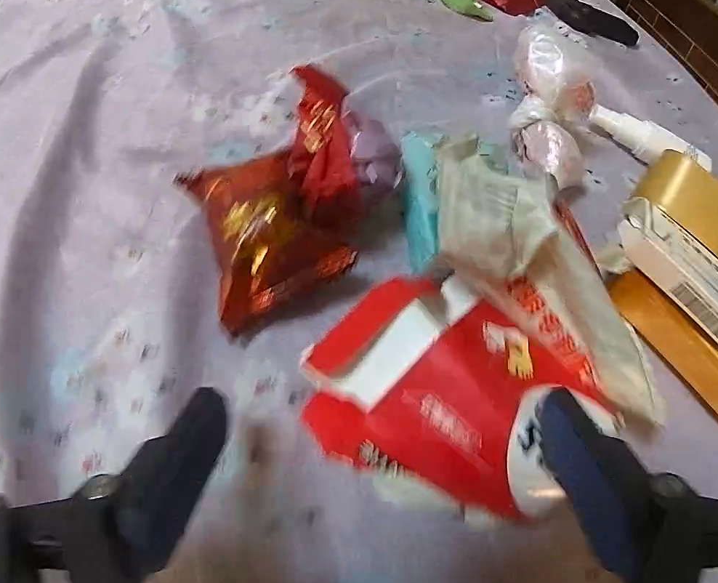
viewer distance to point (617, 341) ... 12.8 centimetres
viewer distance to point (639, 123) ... 25.0 centimetres
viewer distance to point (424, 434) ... 11.8 centimetres
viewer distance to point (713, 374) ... 14.8 centimetres
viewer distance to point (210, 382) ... 14.2 centimetres
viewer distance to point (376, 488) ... 13.0 centimetres
